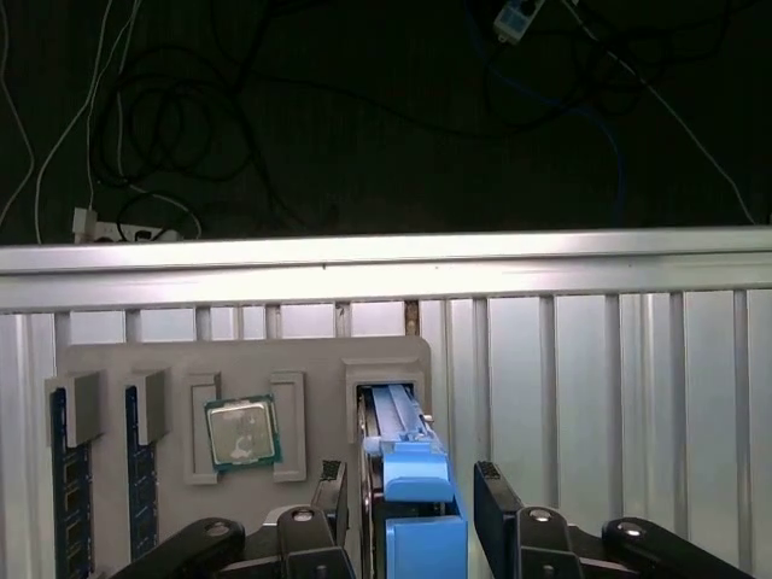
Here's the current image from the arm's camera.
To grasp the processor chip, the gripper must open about 4 cm.
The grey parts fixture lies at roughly 27 cm from the camera.
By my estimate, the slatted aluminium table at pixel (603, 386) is 28 cm from the camera.
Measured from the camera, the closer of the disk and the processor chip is the disk.
